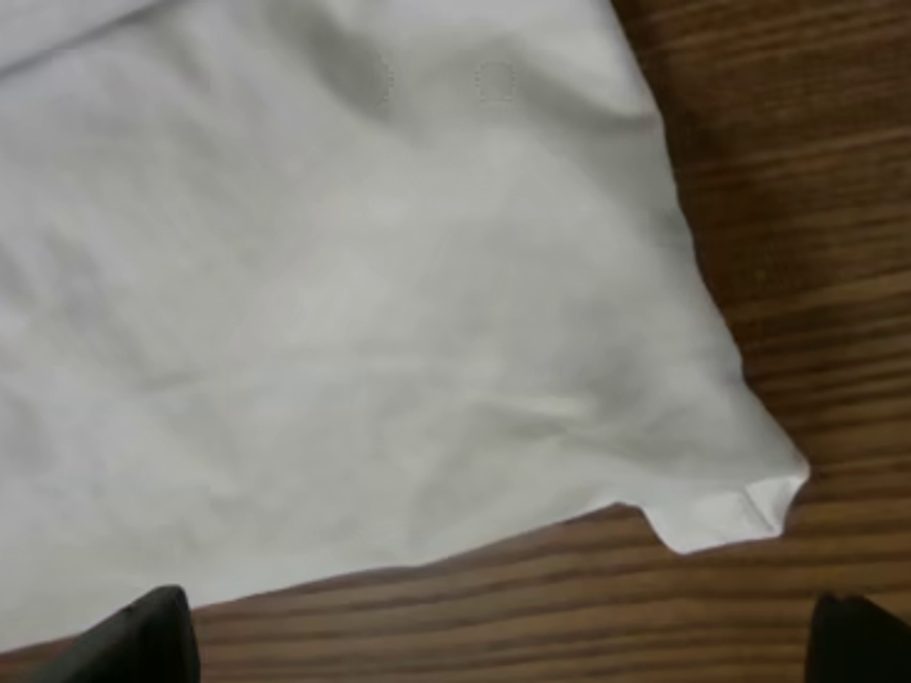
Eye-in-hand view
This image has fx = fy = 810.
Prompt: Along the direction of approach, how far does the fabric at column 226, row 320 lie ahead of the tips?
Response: 3.4 inches.

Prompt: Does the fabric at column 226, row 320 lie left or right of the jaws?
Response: Left.

